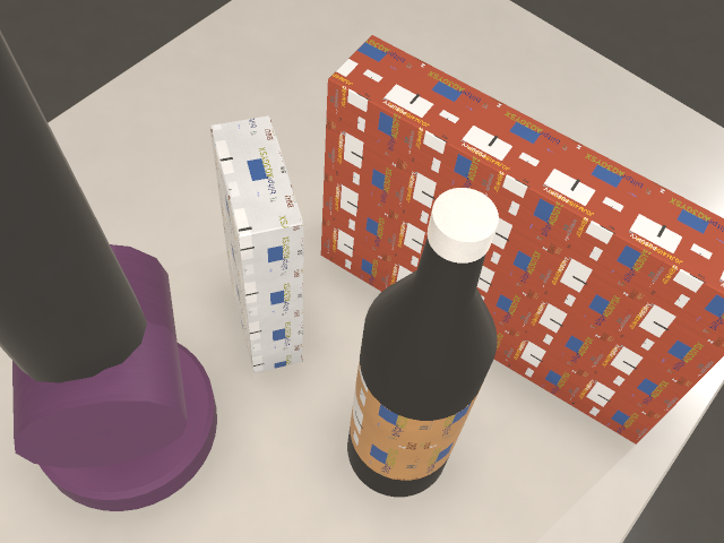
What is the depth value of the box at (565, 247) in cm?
51.3
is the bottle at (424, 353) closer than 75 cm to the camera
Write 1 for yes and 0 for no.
1
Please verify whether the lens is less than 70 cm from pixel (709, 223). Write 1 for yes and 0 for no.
1
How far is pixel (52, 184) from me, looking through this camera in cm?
35.1
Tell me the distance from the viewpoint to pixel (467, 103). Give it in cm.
52.6
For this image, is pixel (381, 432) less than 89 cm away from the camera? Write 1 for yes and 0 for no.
1
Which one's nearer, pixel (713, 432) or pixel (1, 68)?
pixel (1, 68)
